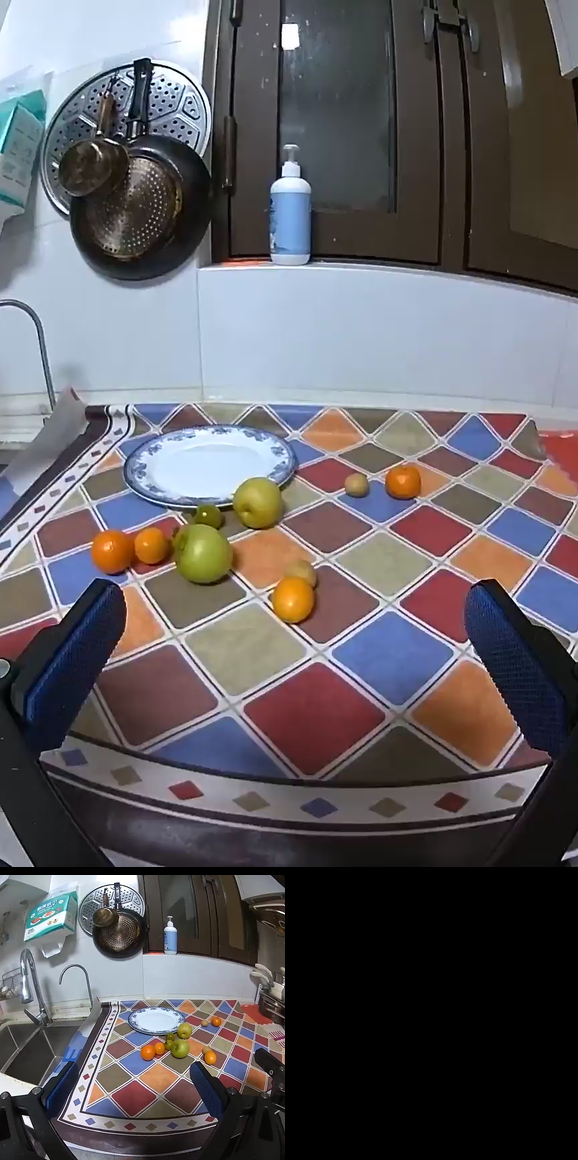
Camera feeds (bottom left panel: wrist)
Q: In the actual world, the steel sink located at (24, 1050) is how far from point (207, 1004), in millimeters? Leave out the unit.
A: 868
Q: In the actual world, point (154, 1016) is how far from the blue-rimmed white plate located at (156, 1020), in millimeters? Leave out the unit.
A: 33
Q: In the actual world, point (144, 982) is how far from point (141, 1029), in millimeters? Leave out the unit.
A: 246
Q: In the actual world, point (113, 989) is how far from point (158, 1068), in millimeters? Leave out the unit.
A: 423
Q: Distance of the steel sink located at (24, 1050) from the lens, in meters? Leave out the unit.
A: 0.392
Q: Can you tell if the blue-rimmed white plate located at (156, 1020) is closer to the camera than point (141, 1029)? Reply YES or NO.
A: NO
